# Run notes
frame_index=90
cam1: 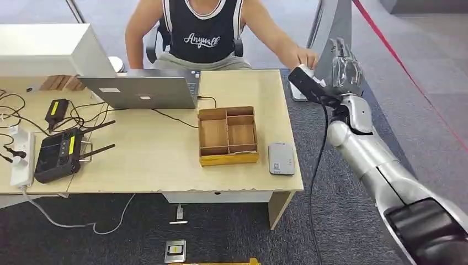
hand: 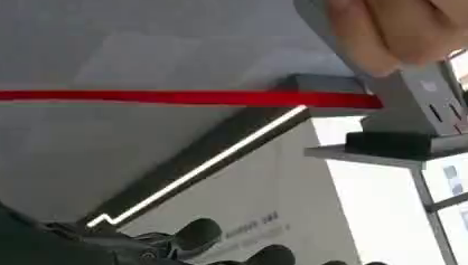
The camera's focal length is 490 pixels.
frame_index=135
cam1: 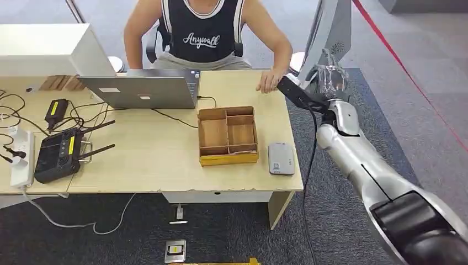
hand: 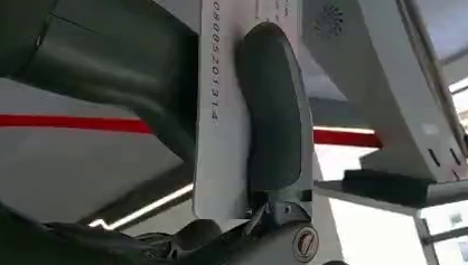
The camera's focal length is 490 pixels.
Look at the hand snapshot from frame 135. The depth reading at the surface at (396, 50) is four feet.
